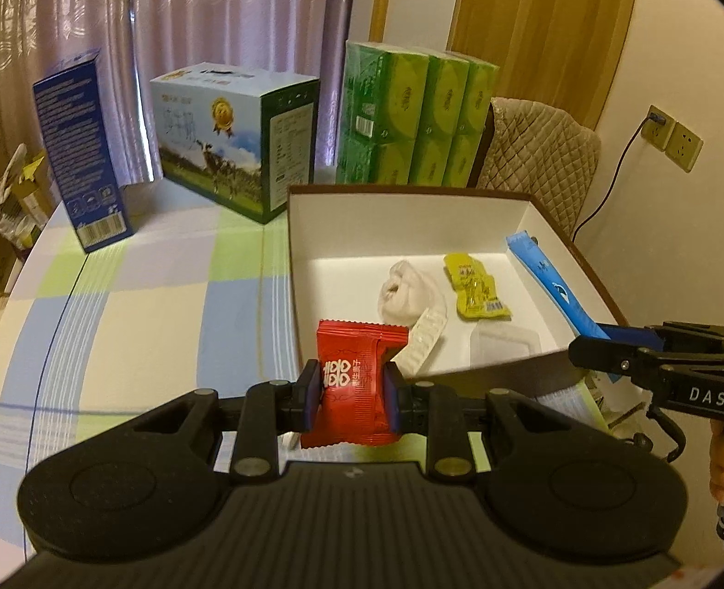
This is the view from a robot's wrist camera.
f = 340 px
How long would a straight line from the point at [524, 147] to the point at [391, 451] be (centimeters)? Approx. 65.9 centimeters
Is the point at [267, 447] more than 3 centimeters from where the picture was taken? Yes
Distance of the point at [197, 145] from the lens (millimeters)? Approx. 451 millimeters
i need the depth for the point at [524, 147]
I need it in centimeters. Approx. 63.6 centimeters
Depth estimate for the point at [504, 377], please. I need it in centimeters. Approx. 26.5 centimeters
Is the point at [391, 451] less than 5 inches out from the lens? No
